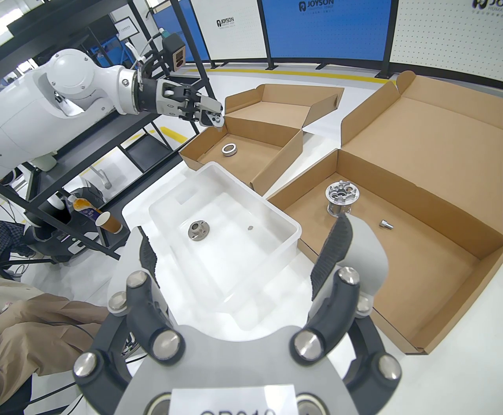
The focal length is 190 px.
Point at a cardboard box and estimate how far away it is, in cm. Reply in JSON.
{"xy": [266, 118], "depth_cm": 57.7}
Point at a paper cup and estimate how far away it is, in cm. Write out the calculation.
Position in the image: (105, 221)
Opposite edges: (99, 215), (117, 233)
Size in the image = sqrt((117 - 99)^2 + (233 - 215)^2) = 25 px
Physical size ≈ 11.3 cm
Depth = focal length * physical size / size in the image = 190 * 11.3 / 25 = 85.9 cm
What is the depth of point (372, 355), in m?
0.062
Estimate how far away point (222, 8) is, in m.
2.255
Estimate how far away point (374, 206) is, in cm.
37.8
